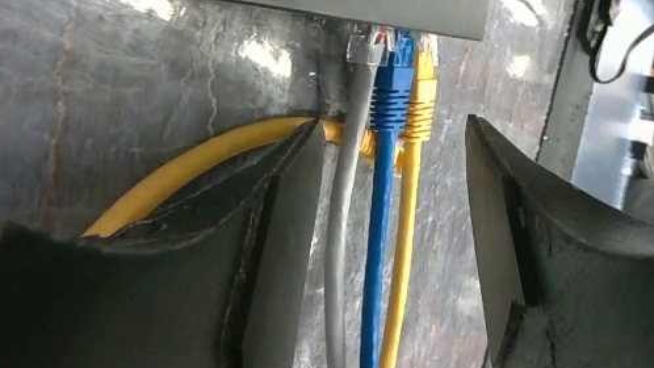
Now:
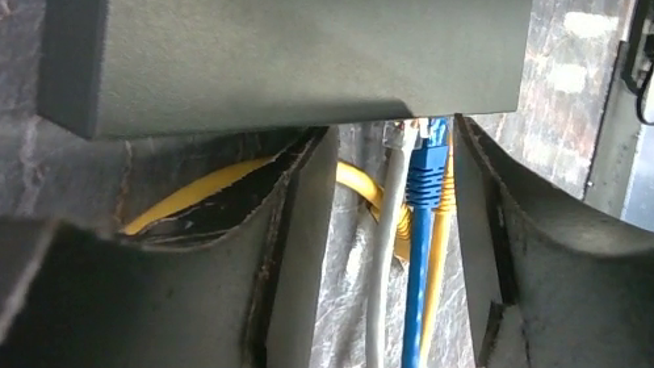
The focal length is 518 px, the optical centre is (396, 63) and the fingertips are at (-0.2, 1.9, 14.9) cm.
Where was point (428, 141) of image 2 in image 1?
[394, 59]
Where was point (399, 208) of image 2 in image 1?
[363, 131]
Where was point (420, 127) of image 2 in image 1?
[387, 43]
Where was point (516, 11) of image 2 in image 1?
out of view
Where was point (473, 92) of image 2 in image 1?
[440, 13]
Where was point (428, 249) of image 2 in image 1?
[396, 177]
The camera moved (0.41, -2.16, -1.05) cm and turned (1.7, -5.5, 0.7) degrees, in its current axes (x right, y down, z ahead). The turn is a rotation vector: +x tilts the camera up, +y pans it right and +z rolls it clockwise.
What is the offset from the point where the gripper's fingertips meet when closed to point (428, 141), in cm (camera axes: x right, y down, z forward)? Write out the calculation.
Match in image 1: (394, 59)
Lens distortion: small
With the camera's turn undone = (394, 59) rotated by (-1.7, 5.5, -0.7) degrees = (444, 74)
Parallax in y = 74 - 141 = -67 px
Pixels from centre = 74 - 63 = 11 px
Depth = (focal length × move down - pixels from centre × move ahead) / parallax = (518 × (-2.16) - 11 × (-1.05)) / (-67) = (-1118.88 - (-11.55)) / (-67) = -1107.33 / (-67) = 16.5 cm
Right of the camera = (x - centre x) × depth / focal length = (428 - 396) × 16.5 / 518 = 1.0 cm
Down from the camera = (y - centre y) × depth / focal length = (141 - 63) × 16.5 / 518 = 2.5 cm
Offset = (right, down, depth) - fingertips = (1.0, 2.5, 16.5) - (-0.2, 1.9, 14.9) = (1.2, 0.6, 1.6) cm
Between the fingers? maybe
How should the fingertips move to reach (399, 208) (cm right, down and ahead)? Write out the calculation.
Match in image 1: (363, 131)
Lens distortion: small
With the camera's turn undone = (363, 131) rotated by (-1.7, 5.5, -0.7) degrees = (414, 147)
Parallax in y = 147 - 208 = -61 px
Pixels from centre = 147 - 63 = 84 px
Depth = (focal length × move down - pixels from centre × move ahead) / parallax = (518 × (-2.16) - 84 × (-1.05)) / (-61) = (-1118.88 - (-88.2)) / (-61) = -1030.68 / (-61) = 16.9 cm
Right of the camera = (x - centre x) × depth / focal length = (399 - 396) × 16.9 / 518 = 0.1 cm
Down from the camera = (y - centre y) × depth / focal length = (208 - 63) × 16.9 / 518 = 4.7 cm
Offset = (right, down, depth) - fingertips = (0.1, 4.7, 16.9) - (-0.2, 1.9, 14.9) = (0.3, 2.8, 2.0) cm
Between the fingers? no
